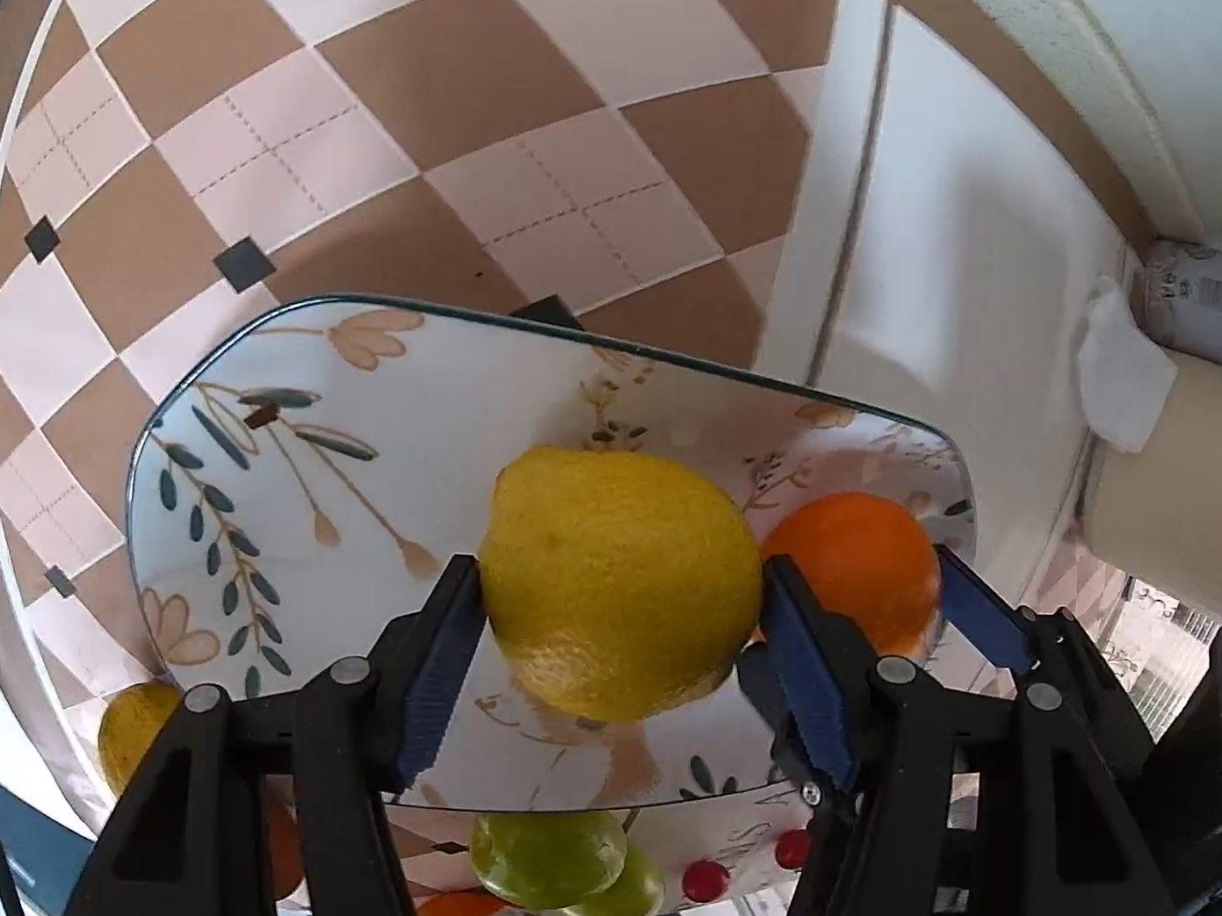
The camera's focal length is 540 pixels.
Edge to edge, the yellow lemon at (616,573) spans 5.6 centimetres.
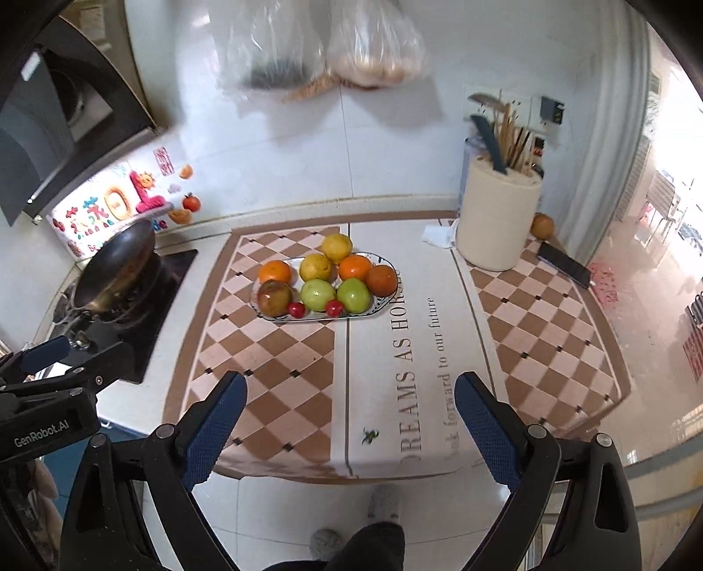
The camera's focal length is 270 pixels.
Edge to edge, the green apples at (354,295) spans 4.8 centimetres.
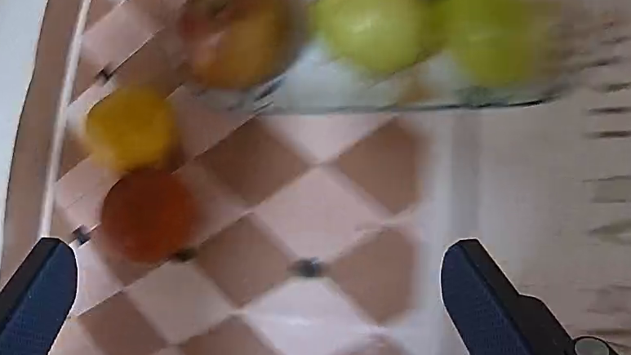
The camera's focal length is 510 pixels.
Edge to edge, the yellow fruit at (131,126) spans 5.9 centimetres.
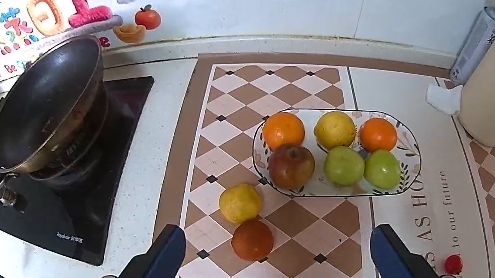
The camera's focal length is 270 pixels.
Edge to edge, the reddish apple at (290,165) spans 6.5 centimetres.
